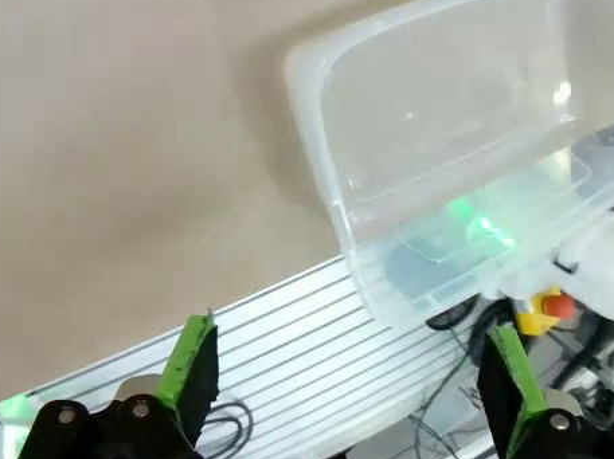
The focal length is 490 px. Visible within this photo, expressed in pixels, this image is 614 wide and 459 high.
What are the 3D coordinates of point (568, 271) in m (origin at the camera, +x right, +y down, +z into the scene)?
(0.301, 0.051, 0.506)

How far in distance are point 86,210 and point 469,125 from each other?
0.315 metres

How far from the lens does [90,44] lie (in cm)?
27.0

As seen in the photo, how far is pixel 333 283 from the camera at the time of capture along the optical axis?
0.610m

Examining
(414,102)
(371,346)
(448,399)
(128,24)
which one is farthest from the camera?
(448,399)

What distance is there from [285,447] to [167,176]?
551 millimetres

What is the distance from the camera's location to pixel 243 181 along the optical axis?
0.351m

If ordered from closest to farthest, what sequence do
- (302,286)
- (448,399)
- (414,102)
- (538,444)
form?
(538,444) < (414,102) < (302,286) < (448,399)

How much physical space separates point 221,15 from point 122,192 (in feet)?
0.449

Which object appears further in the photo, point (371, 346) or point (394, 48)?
point (371, 346)

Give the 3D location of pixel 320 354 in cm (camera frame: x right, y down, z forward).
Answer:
(1.8, 17.2, 65.4)

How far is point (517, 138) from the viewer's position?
1.401 feet

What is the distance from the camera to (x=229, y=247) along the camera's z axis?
37.0cm

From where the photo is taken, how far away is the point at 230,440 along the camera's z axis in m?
0.665

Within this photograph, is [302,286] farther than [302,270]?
Yes

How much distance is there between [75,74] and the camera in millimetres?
275

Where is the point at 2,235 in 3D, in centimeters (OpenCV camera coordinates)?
(-21.6, 0.6, 29.9)

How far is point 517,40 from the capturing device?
14.95 inches

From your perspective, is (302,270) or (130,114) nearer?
(130,114)

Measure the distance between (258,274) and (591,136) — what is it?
1.254 ft

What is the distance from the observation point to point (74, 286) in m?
0.336

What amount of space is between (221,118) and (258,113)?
0.088 feet

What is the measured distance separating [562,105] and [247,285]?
350 mm
